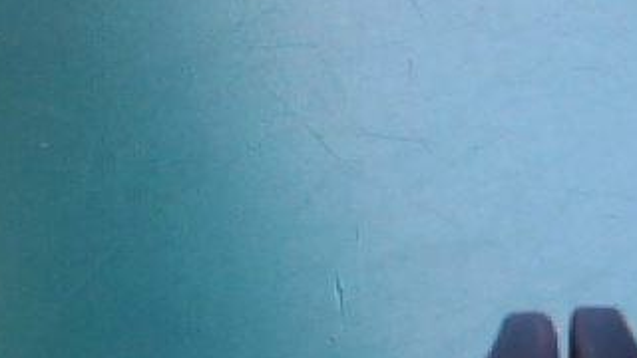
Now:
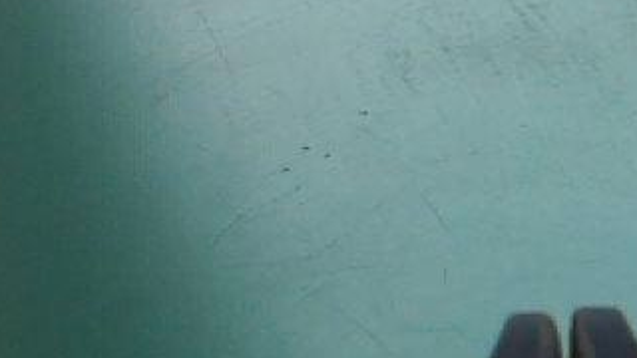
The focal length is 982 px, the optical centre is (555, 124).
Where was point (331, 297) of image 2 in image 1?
[269, 80]
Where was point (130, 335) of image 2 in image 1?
[19, 103]
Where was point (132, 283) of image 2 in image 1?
[20, 33]
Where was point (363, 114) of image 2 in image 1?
out of view
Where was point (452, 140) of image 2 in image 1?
out of view
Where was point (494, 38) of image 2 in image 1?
out of view
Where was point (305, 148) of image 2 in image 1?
out of view
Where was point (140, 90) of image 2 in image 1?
out of view
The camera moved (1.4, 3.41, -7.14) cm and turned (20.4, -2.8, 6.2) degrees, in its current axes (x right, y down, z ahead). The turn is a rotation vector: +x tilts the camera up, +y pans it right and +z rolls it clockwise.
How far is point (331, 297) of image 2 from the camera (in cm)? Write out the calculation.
Match in image 1: (269, 80)
Lens distortion: small
With the camera's turn undone = (269, 80) rotated by (-20.4, 2.8, -6.2) degrees = (323, 468)
Shift in y = 468 - 297 = 171 px
Pixels from centre = 468 - 124 = 344 px
Depth = (focal length * move down - pixels from centre * move ahead) / shift = (982 * 3.41 - 344 * (-7.14)) / 171 = (3348.62 - (-2456.16)) / 171 = 5804.78 / 171 = 33.9 cm
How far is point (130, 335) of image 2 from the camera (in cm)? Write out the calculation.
Match in image 1: (19, 103)
Lens distortion: too large to triangulate
Depth: about 33.2 cm
